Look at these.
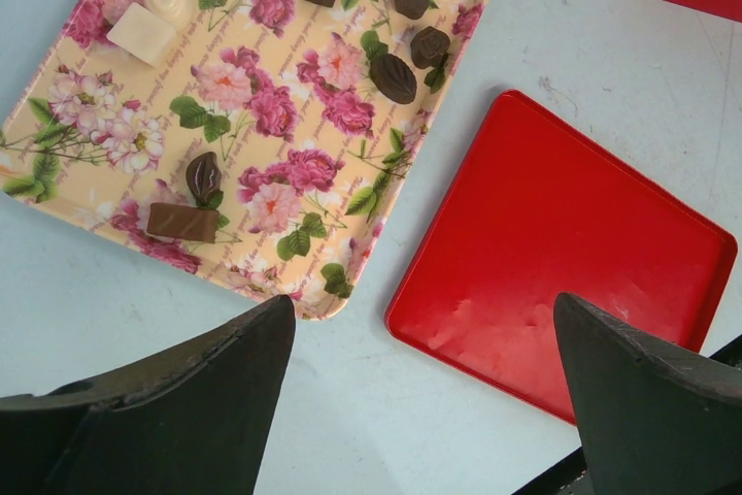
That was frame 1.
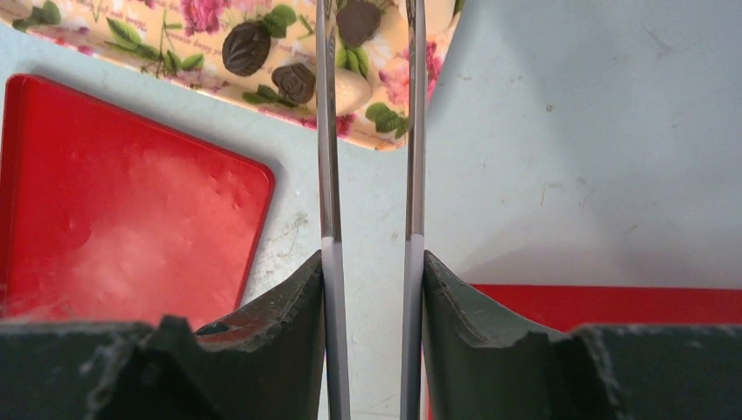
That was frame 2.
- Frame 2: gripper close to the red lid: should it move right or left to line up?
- left
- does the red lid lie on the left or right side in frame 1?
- right
